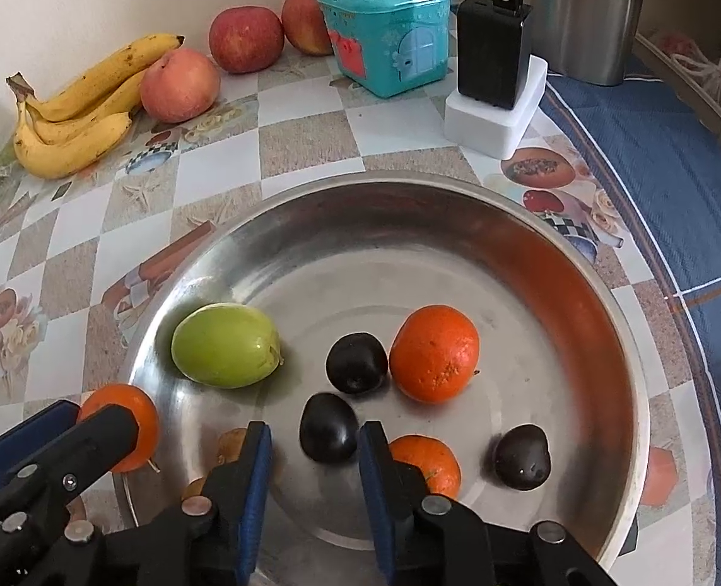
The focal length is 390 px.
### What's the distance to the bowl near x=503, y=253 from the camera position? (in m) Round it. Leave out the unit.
0.18

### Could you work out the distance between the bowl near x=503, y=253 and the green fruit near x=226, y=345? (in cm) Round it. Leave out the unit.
13

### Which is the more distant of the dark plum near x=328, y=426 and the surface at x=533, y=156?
surface at x=533, y=156

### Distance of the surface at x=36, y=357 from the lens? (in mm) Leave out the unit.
202

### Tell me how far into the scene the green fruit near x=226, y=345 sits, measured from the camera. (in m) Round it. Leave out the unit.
0.15

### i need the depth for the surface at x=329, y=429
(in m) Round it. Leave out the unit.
0.14

